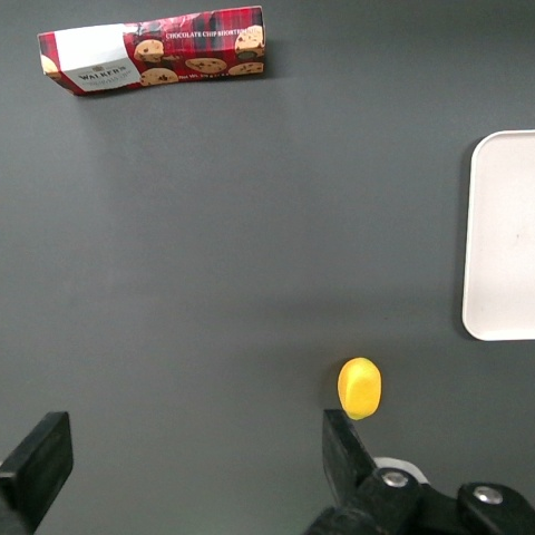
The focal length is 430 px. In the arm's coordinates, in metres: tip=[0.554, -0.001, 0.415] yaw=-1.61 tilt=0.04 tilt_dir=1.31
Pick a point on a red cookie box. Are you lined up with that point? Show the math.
Red cookie box: pixel (91, 60)
Where the gripper would land: (225, 264)
Offset right in the picture ≈ -0.135 m
Offset up in the picture ≈ 0.228 m
Picture right, in the arm's axes = (cos(yaw), sin(yaw)) = (cos(-1.61), sin(-1.61)) = (-0.039, -0.999)
Picture up, in the arm's axes = (-sin(yaw), cos(yaw)) = (0.999, -0.039)
Move = offset right * picture right + offset up * picture up = -0.135 * (-0.039, -0.999) + 0.228 * (0.999, -0.039) = (0.233, 0.126) m
Target = tip + move = (0.554, -0.001) + (0.233, 0.126) = (0.787, 0.125) m
Distance to move = sqrt(0.233^2 + 0.126^2) = 0.265 m
Lined up (within 0.02 m)? 0.265 >= 0.02, so no
